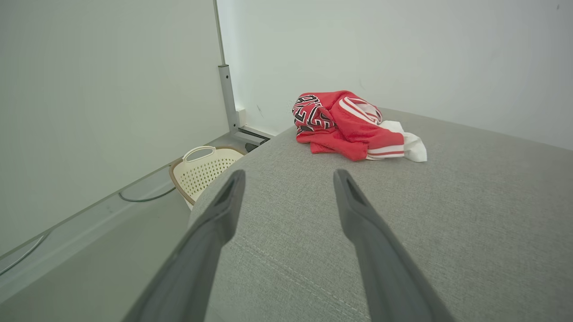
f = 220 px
Relative to the camera, the garment at x=348, y=127 sits at a depth of 328 mm.
From where the picture was taken, the point at x=333, y=266 is about 215 mm away.
The range from the camera to the point at x=393, y=179 is 293 mm.
Seen from the camera, the point at x=269, y=241 lies at a depth of 240 mm.
The distance between the camera and the point at x=130, y=203 comes out to 796 mm.
From the lens, the point at x=350, y=15 is about 637 mm away.
The direct distance between the garment at x=348, y=127 and the point at x=313, y=133 works out to 69 mm.
